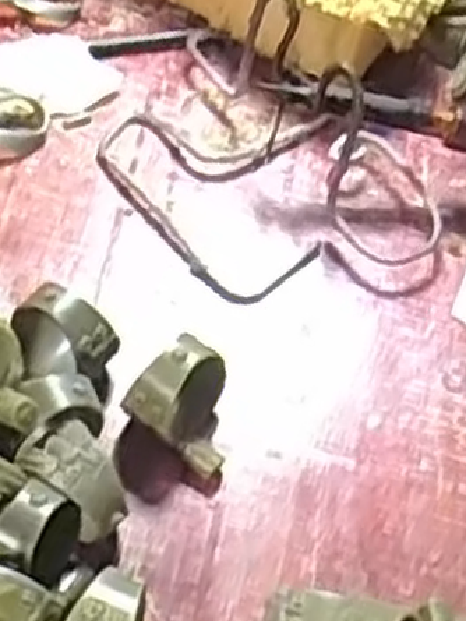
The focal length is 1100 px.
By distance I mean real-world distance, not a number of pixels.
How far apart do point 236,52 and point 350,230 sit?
3.27 inches

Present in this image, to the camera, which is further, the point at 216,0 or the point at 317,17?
the point at 216,0

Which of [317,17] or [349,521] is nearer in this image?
[349,521]

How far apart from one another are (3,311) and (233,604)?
10.2cm

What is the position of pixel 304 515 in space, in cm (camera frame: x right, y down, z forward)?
(1.8, 5.1, 28.0)

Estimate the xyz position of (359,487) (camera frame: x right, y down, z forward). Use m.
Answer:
(0.032, 0.045, 0.285)

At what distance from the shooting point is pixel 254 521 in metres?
0.277

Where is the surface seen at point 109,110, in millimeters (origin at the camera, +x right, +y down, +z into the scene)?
(-40, -65, 354)

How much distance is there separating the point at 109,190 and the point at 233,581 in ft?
0.415

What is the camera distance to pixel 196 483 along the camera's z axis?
0.924 feet

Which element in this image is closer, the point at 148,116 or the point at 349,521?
the point at 349,521

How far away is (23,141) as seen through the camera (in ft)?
1.105

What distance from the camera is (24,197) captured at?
33.0 centimetres

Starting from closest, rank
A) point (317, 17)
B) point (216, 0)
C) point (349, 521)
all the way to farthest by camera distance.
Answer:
1. point (349, 521)
2. point (317, 17)
3. point (216, 0)

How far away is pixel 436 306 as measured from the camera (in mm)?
318

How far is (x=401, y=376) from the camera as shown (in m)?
0.304

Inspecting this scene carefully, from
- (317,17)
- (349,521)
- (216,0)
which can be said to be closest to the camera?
(349,521)

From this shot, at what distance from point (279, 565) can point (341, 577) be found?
0.60 inches

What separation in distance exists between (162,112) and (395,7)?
0.081 metres

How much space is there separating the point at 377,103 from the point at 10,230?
0.373 feet

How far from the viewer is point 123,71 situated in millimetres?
362

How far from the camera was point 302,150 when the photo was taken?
0.349 meters

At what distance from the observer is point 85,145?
0.344 m
